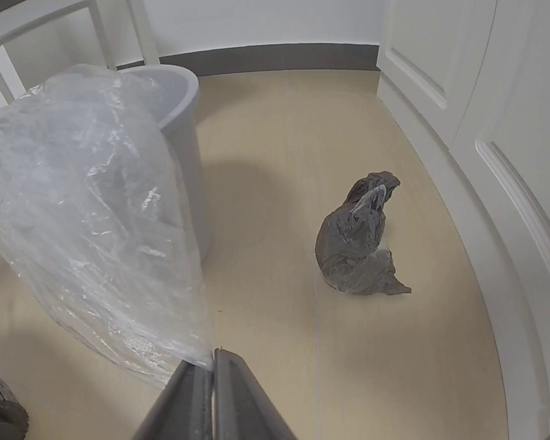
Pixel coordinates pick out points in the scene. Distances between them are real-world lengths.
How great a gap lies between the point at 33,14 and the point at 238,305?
55.7 centimetres

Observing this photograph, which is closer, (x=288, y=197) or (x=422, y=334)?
(x=422, y=334)

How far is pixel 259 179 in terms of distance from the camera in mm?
490

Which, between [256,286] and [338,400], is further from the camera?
[256,286]

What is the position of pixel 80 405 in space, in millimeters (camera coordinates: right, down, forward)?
(-226, 238, 222)

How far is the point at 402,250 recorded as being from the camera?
39.8cm

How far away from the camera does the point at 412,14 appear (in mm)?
442

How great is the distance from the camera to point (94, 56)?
721 mm

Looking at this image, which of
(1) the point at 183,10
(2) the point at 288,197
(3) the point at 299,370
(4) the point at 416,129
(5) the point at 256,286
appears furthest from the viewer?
(1) the point at 183,10

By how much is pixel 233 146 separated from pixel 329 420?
51.3 centimetres

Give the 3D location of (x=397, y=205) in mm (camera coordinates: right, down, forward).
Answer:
(217, -25, 457)

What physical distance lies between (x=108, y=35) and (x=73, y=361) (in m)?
1.00

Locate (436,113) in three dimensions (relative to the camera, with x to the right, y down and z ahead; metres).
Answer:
(0.304, -0.188, 0.443)

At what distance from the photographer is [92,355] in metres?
0.27

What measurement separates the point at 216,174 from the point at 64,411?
0.46m

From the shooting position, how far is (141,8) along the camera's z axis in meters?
0.37

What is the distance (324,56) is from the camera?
828 mm

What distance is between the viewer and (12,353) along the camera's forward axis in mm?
239

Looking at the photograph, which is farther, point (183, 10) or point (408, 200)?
point (183, 10)

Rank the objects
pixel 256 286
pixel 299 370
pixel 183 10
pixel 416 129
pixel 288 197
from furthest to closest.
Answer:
pixel 183 10 > pixel 416 129 > pixel 288 197 > pixel 256 286 > pixel 299 370

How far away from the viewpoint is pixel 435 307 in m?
0.34

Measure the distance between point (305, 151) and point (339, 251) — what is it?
1.136ft

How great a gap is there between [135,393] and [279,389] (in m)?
0.17
